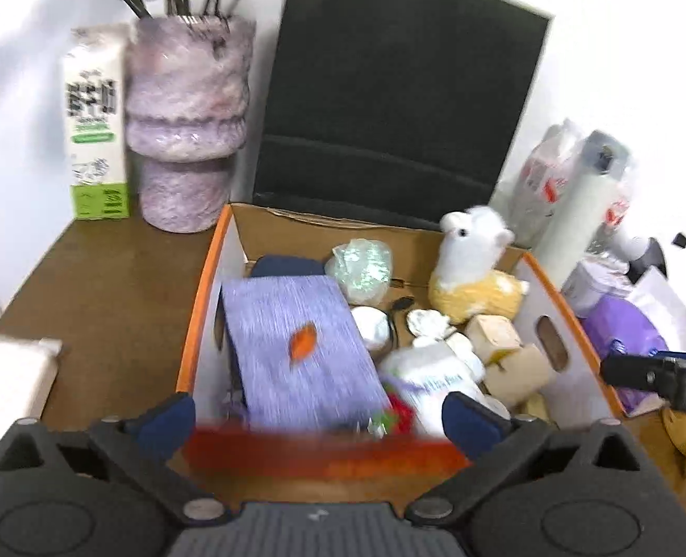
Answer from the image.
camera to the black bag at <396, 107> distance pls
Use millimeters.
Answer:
346mm
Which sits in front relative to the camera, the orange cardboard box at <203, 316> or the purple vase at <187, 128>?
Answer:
The orange cardboard box
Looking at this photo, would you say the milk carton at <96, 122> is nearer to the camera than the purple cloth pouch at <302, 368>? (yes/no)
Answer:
No
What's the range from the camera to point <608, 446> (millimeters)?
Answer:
74mm
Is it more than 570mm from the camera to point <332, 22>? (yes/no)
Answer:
No
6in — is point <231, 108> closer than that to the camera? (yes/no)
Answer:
No
